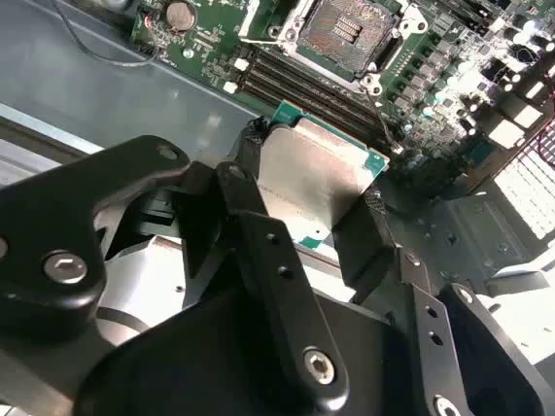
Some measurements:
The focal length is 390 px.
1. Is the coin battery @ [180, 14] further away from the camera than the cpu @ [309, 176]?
yes
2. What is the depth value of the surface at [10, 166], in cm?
38.7 cm.
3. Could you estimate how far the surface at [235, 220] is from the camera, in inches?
3.7 in, roughly.
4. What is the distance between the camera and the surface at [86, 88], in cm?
Roughly 23.2 cm from the viewpoint.
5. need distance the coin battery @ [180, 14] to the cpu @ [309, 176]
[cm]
They're about 19.8 cm apart.
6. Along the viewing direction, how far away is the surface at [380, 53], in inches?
Roughly 11.5 in from the viewpoint.
